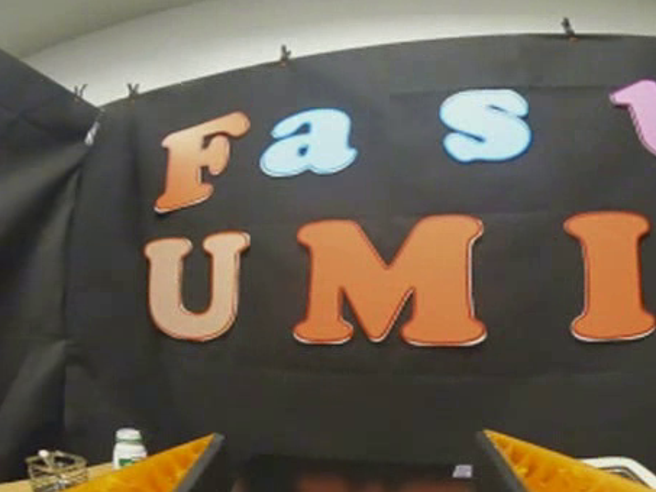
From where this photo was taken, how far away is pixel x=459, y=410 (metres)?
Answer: Estimated at 0.790m.
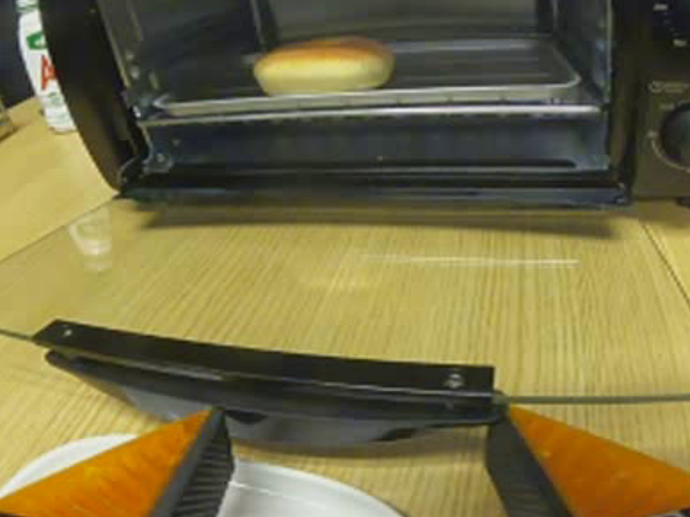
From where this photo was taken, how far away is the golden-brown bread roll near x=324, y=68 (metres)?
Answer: Estimated at 0.293m.
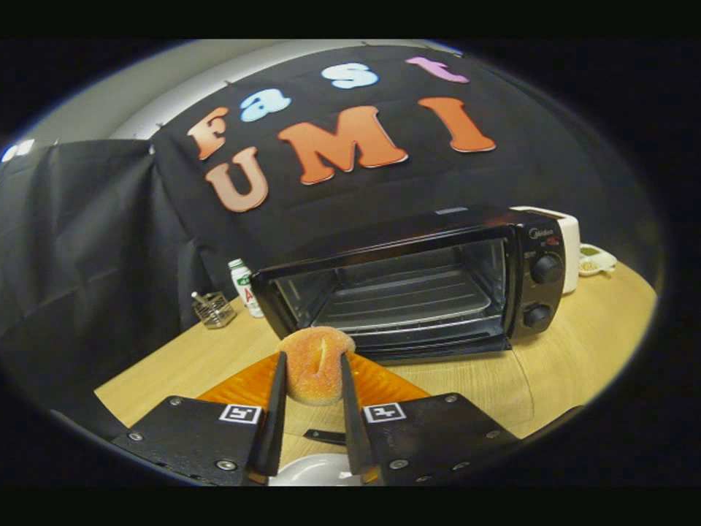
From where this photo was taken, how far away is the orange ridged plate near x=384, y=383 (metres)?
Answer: Estimated at 0.100m.
